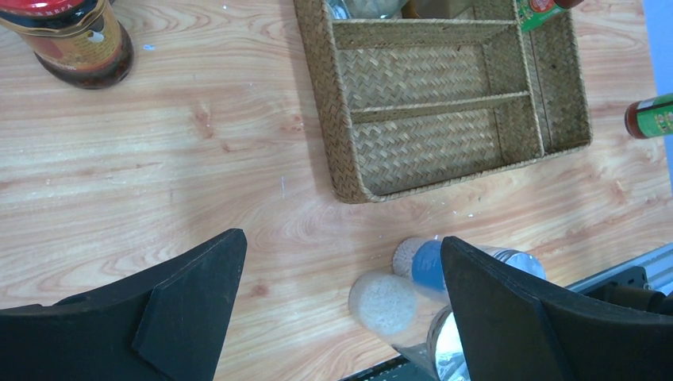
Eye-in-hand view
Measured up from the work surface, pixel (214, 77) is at 0.0 cm.
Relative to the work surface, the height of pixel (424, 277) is 6.5 cm.
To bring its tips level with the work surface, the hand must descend 20.4 cm.
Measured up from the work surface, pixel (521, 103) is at 4.5 cm.
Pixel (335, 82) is 5.4 cm above the work surface.
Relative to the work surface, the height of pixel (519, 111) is 4.0 cm.
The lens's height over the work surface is 34.3 cm.
